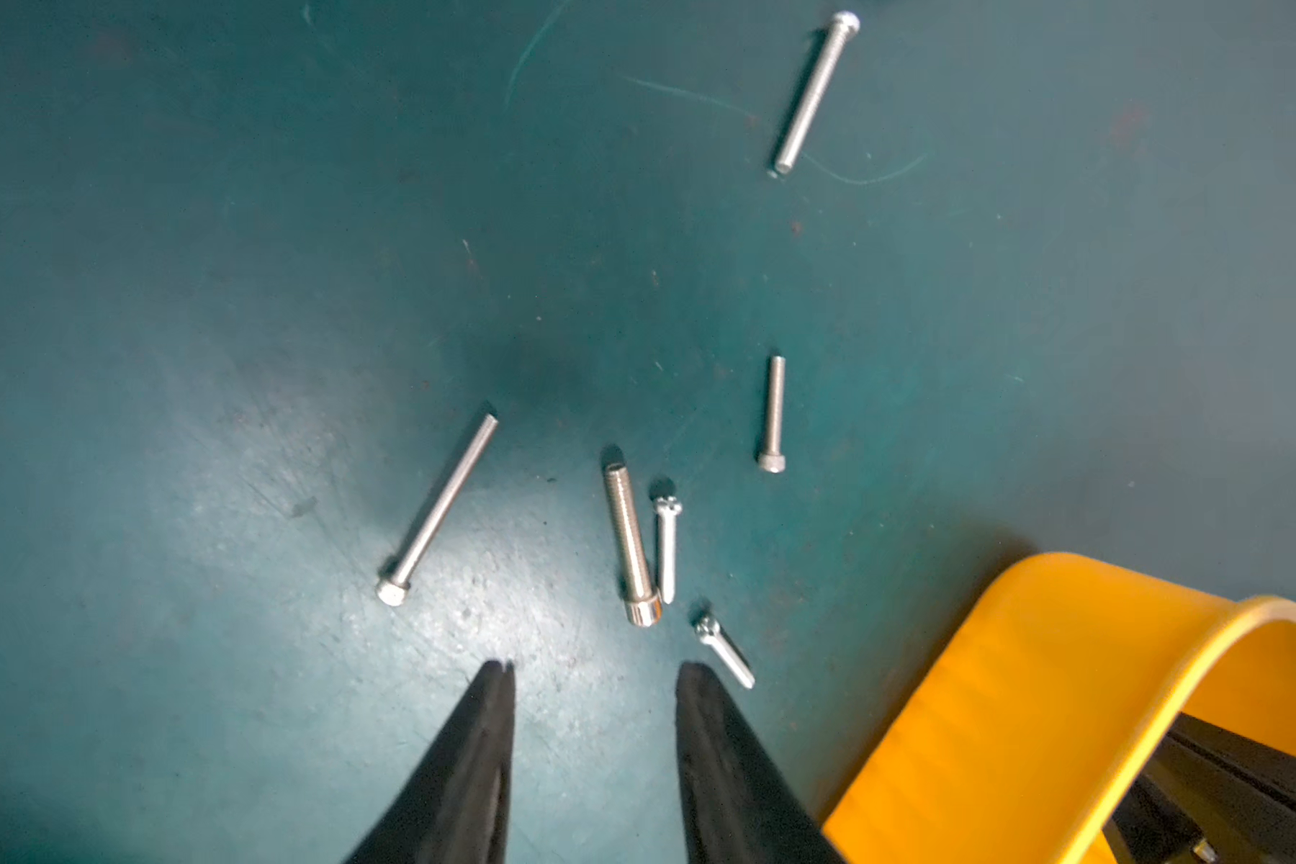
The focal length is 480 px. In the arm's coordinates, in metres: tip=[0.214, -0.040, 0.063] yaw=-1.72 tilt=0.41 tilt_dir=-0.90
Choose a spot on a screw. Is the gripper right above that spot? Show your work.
Screw: at (640, 598)
Going straight down, the gripper lands at: (548, 567)
Offset right in the image ≈ 0.028 m
Offset up in the image ≈ -0.012 m
Image right, in the arm's axes = (cos(yaw), sin(yaw)) = (cos(-1.72), sin(-1.72)) = (-0.149, -0.989)
Image up, in the arm's axes = (-sin(yaw), cos(yaw)) = (0.989, -0.149)
Move = offset right × image right + offset up × image up = 0.028 × (-0.149, -0.989) + (-0.012) × (0.989, -0.149) = (-0.016, -0.026) m
Target = tip + move = (0.214, -0.040) + (-0.016, -0.026) = (0.198, -0.066) m
Distance to move = √((-0.016)² + (-0.026)²) = 0.031 m
Lined up (within 0.02 m)? 0.031 ≥ 0.02, so no
